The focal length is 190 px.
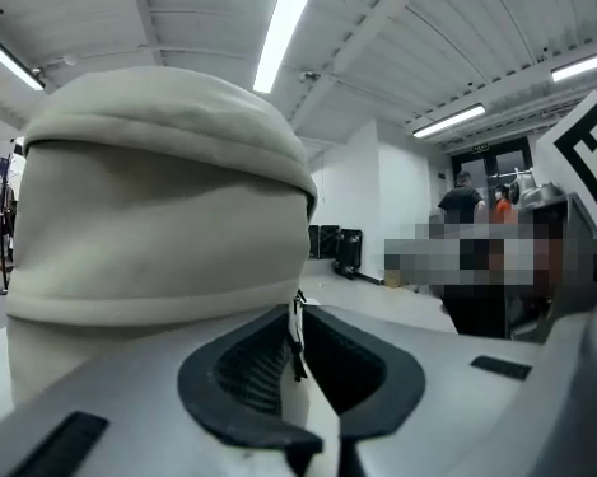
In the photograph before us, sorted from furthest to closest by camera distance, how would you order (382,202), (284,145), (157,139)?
(382,202) → (284,145) → (157,139)

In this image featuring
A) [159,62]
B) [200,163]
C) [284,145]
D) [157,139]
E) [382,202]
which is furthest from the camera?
[382,202]

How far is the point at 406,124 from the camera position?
2.951m

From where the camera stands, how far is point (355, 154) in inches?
130.52

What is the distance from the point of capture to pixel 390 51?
138.7cm

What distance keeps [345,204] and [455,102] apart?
2.618m

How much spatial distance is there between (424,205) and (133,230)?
416.9 cm

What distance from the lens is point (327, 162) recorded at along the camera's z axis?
419.8cm

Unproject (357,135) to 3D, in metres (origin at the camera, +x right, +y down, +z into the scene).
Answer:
(1.130, -1.941, 3.235)

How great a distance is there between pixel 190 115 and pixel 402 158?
3.797 meters

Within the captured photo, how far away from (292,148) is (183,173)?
9.4 centimetres

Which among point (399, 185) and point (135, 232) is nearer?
point (135, 232)

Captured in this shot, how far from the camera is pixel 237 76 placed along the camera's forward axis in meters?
1.893

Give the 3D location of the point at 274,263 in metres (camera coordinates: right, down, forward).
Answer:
(-0.018, 0.019, 0.139)

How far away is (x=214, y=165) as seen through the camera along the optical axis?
13.8 cm

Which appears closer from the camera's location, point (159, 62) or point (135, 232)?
point (135, 232)

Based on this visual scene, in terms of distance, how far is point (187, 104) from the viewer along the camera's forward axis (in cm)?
11.3

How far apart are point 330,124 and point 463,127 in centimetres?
261.9

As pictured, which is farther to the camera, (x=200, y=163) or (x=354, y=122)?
(x=354, y=122)

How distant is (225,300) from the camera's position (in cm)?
11.9

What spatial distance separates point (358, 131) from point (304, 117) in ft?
3.843

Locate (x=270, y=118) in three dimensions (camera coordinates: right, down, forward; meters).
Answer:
(-0.027, -0.117, 0.164)

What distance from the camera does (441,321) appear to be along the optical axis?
66.67 inches
